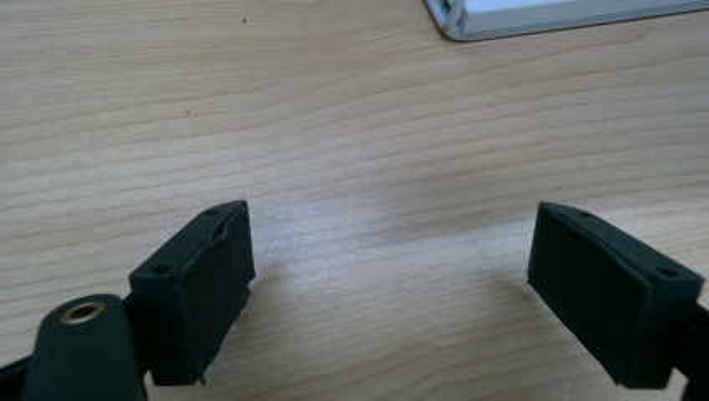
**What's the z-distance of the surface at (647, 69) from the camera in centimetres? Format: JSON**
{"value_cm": 14.8}

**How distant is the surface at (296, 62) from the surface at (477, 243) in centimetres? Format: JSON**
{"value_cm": 10.1}

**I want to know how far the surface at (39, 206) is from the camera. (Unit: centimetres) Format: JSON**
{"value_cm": 11.9}

